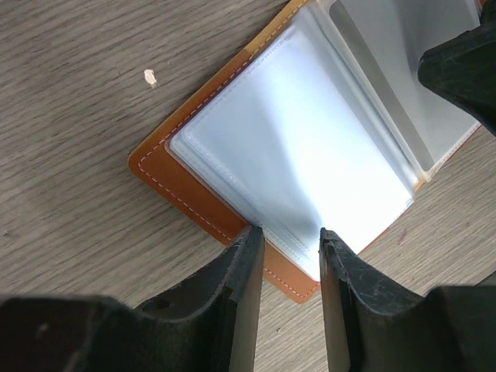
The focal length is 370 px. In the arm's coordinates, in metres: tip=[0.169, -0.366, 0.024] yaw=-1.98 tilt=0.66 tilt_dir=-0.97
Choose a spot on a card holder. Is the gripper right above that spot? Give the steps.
Card holder: at (158, 162)
Where the gripper would land: (286, 233)
Offset right in the picture ≈ -0.047 m
Offset up in the picture ≈ 0.034 m
Picture right, in the arm's axes = (cos(yaw), sin(yaw)) = (cos(-1.98), sin(-1.98)) = (-0.398, -0.917)
Picture up, in the arm's axes = (-sin(yaw), cos(yaw)) = (0.917, -0.398)
Move = offset right × picture right + offset up × picture up = -0.047 × (-0.398, -0.917) + 0.034 × (0.917, -0.398) = (0.050, 0.030) m
New position = tip + move = (0.169, -0.366) + (0.050, 0.030) = (0.219, -0.336) m
Length of the move = √(0.050² + 0.030²) = 0.058 m
Lined up (within 0.02 m)? 0.058 ≥ 0.02, so no
